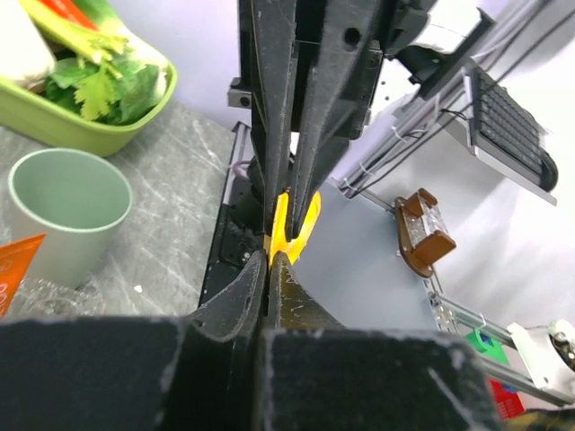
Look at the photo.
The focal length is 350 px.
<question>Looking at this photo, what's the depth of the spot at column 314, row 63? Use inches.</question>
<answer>approx. 5.8 in</answer>
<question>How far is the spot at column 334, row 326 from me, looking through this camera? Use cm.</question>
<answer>approx. 7.6 cm</answer>
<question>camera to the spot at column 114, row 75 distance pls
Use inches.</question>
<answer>approx. 16.5 in</answer>
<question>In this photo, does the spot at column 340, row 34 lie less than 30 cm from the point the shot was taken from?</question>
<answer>yes</answer>
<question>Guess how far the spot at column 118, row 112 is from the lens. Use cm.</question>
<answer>approx. 43.0 cm</answer>
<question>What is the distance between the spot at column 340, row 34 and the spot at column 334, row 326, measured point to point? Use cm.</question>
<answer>approx. 11.0 cm</answer>
